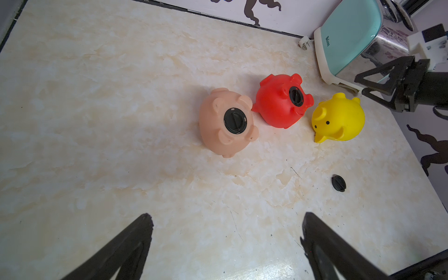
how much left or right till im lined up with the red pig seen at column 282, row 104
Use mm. Right 116 mm
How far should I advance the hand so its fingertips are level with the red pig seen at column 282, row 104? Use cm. 25.3 cm
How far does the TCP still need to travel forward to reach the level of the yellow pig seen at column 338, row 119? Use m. 0.275 m
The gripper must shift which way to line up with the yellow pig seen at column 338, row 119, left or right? Right
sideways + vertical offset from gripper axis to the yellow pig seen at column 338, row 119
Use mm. Right 259 mm; down 46 mm
